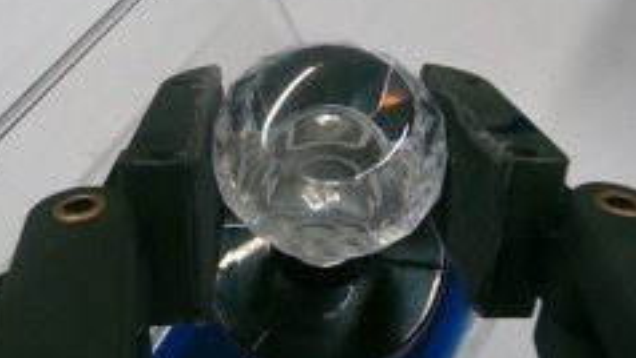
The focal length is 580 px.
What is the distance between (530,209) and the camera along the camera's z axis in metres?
0.078

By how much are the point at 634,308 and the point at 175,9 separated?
16.3 centimetres

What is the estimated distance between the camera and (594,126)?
0.238m

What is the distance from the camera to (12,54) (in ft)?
0.892

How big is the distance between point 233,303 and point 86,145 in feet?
0.395

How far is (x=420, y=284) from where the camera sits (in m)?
0.115

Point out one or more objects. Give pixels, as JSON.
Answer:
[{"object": "round stamp", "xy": [330, 153]}]

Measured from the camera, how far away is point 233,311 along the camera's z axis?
4.34 inches

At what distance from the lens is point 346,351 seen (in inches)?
4.25

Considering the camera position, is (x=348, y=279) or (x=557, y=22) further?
(x=557, y=22)

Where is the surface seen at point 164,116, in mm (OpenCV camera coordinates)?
(-23, -10, 87)

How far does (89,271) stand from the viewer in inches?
2.53

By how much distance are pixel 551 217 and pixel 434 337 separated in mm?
112

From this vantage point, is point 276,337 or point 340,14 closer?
point 276,337

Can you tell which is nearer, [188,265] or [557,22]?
[188,265]

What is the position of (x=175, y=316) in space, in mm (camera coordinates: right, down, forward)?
(-21, 20, 86)

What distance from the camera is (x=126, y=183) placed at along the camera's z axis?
0.078m
